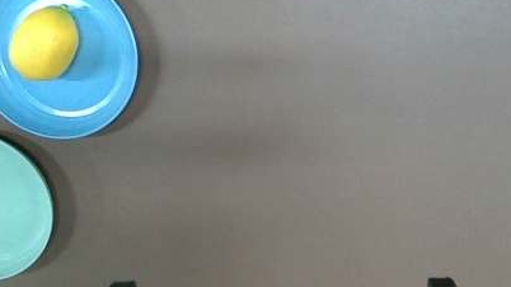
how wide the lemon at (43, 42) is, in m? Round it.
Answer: About 0.08 m
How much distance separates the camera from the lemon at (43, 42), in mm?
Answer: About 528 mm
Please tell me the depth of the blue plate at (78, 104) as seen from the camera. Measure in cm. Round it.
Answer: About 60 cm
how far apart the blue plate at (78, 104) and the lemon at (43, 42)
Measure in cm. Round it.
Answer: About 10 cm
